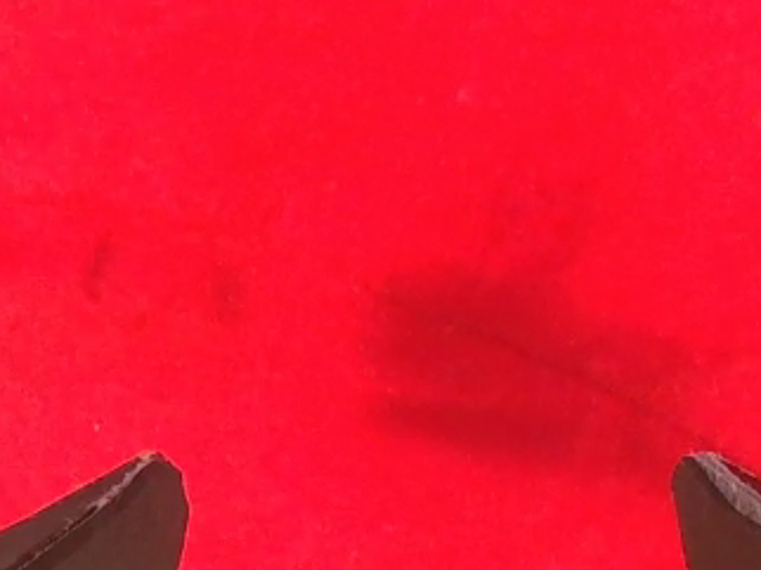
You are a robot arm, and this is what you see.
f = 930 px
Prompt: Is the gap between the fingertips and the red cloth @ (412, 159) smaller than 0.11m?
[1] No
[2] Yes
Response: [2] Yes

